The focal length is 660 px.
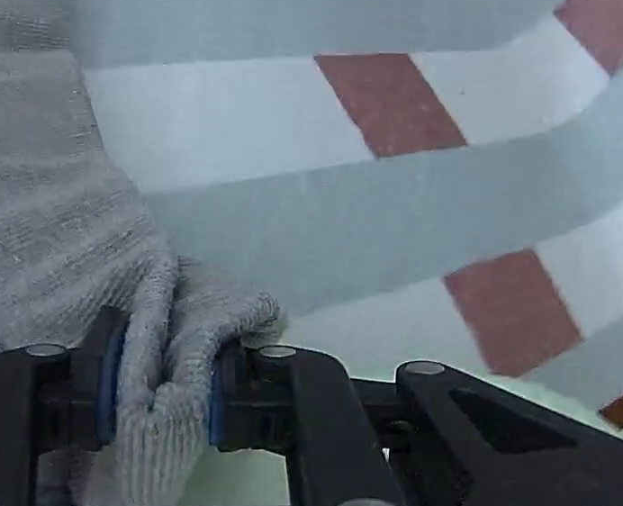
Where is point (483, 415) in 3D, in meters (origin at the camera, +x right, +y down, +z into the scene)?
(0.024, 0.022, 0.089)

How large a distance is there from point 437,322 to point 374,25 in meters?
0.185

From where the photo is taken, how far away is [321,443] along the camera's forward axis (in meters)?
0.075

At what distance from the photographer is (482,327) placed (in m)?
0.286

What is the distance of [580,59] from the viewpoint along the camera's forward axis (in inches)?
15.24

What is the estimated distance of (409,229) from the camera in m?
0.297

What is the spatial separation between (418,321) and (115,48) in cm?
17.8

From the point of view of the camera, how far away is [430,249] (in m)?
0.297

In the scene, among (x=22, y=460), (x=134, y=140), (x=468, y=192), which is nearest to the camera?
(x=22, y=460)

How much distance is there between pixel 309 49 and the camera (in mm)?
336

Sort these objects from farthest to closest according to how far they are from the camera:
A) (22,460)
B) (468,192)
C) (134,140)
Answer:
(468,192), (134,140), (22,460)

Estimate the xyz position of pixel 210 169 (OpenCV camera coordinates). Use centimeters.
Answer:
(-4.1, -3.4, 26.9)

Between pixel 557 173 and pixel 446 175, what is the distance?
81mm

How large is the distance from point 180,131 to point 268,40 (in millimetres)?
86

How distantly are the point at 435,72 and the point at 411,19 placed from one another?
0.153 feet

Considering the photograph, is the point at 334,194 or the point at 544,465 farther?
the point at 334,194

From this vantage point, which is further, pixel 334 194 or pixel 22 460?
pixel 334 194

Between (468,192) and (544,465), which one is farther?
(468,192)

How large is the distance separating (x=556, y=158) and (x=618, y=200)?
43mm

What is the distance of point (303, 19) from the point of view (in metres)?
0.349

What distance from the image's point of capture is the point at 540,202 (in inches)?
13.59

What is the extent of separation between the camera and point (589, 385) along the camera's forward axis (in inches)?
11.47

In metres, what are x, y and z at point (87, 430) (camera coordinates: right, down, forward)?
(-0.031, 0.026, 0.091)
